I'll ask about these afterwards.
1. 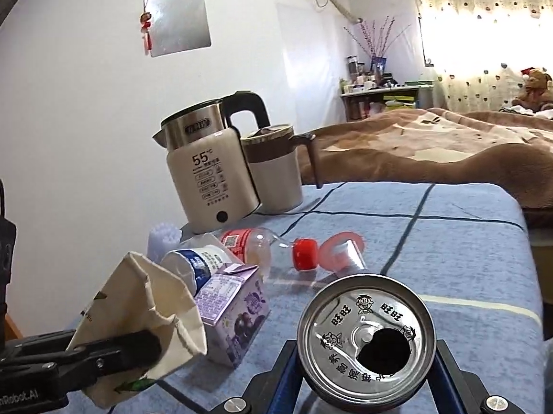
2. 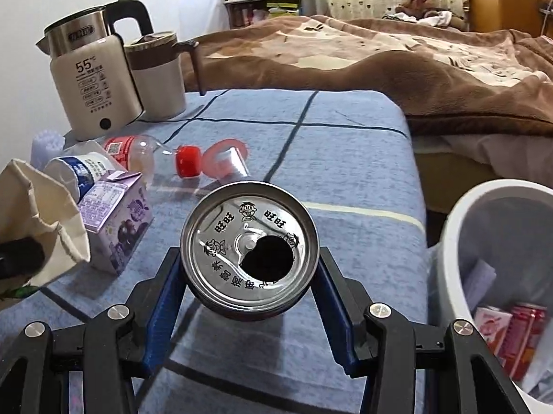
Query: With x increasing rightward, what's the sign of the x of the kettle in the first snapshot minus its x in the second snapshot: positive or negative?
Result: Positive.
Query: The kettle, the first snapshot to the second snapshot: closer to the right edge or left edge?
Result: Left edge.
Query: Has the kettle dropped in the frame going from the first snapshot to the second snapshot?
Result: No.
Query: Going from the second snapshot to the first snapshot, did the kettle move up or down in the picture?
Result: Down.
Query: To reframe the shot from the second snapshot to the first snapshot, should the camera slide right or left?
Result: Left.
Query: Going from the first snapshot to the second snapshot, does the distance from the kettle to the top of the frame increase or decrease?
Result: Decrease.
